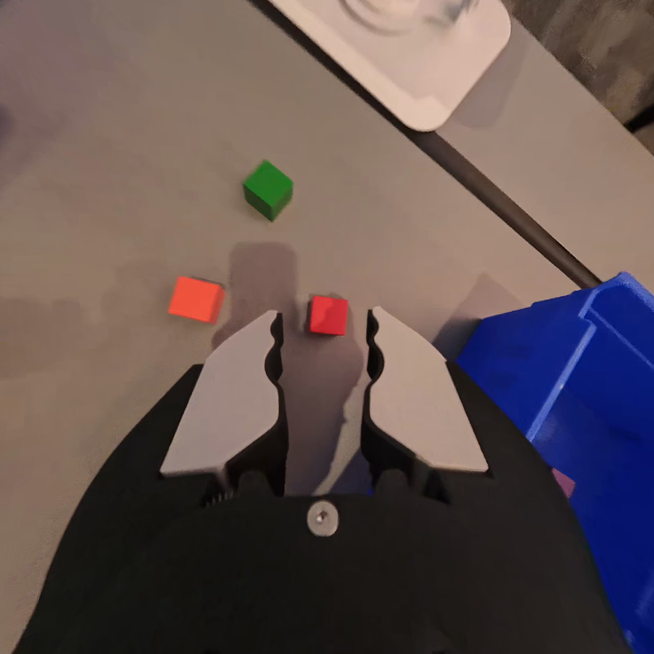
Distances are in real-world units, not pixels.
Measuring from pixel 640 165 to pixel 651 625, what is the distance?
15.81 inches

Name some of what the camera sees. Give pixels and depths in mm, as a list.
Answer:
- blue plastic bin [566,407]: 250 mm
- small red wooden cube [328,315]: 191 mm
- grey mat [106,141]: 194 mm

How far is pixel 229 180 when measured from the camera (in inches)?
8.22

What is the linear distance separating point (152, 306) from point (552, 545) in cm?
22.5

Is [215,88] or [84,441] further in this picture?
[215,88]

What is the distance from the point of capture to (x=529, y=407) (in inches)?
5.35

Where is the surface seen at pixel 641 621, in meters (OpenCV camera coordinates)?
(0.218, 0.205, 0.190)

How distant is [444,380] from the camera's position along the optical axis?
86 millimetres

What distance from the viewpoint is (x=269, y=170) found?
190mm

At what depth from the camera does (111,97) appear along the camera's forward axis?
0.646 feet

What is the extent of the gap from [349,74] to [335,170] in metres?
0.09

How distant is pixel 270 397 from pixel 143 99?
0.25 m

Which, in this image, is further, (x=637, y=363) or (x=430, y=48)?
(x=430, y=48)

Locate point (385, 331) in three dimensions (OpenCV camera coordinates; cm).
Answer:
(2.4, 0.2, 11.0)

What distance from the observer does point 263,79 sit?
21.8 cm

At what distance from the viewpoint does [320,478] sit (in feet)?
0.69

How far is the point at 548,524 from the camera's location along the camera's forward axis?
0.173ft

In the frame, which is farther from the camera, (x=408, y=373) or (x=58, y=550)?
(x=408, y=373)
